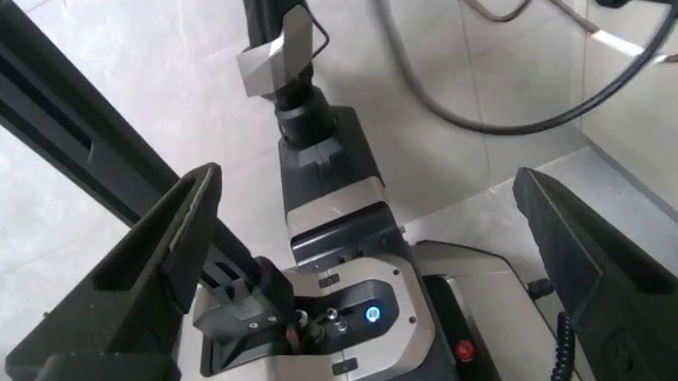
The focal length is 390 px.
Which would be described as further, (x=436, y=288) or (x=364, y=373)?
(x=436, y=288)

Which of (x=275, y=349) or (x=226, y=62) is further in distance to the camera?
(x=226, y=62)

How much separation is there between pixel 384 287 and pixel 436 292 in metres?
0.258

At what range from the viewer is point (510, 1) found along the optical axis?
0.741 meters

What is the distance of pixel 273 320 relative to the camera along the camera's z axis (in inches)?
18.65

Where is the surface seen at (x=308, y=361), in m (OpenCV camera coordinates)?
(-0.039, 0.212, 0.476)

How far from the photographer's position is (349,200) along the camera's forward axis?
1.979 feet

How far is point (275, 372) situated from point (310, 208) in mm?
260

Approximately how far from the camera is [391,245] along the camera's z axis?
1.876 feet

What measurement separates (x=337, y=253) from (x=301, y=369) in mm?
183

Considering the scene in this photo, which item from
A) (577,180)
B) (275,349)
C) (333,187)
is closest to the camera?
(275,349)

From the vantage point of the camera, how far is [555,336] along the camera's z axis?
0.652 m

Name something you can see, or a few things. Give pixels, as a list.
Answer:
- floor (145, 46)

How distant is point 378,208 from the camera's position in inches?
23.08

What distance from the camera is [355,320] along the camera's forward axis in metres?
0.530

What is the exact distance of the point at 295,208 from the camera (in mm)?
649

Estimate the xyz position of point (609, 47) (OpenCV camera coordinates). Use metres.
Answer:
(0.470, -0.249, 0.657)

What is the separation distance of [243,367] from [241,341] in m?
0.033
